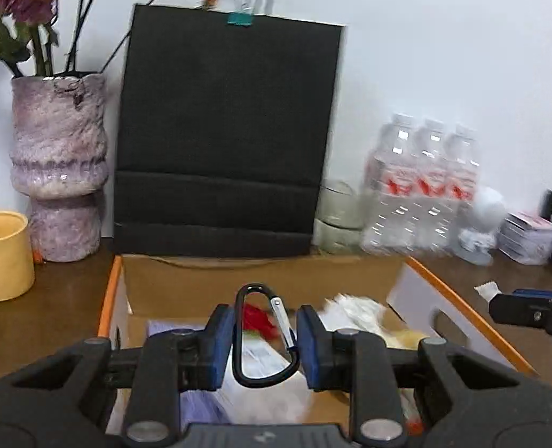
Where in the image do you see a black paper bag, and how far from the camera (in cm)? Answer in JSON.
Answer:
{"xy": [229, 131], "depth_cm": 45.8}

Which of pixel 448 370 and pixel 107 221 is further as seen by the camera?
pixel 107 221

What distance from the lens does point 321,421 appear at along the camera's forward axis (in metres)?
0.300

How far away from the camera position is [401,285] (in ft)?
1.533

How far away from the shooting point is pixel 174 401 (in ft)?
0.225

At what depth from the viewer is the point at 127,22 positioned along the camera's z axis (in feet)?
1.559

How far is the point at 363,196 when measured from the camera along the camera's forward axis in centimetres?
60.6

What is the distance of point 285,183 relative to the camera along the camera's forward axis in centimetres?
48.7

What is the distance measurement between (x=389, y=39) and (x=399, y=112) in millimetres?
119

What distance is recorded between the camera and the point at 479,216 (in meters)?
0.636

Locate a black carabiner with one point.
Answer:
(265, 339)

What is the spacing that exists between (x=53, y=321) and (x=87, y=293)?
6.5cm

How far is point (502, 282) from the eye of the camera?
59.3cm

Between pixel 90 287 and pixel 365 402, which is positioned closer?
pixel 365 402

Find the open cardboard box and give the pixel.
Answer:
[261, 277]

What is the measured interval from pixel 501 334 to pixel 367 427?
1.596 ft

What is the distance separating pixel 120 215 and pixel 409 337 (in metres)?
0.354

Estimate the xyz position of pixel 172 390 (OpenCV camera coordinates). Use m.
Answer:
(-0.020, 0.033, 0.072)

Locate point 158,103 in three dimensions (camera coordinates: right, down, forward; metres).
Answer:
(-0.135, -0.139, 0.431)

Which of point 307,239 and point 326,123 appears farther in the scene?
point 307,239
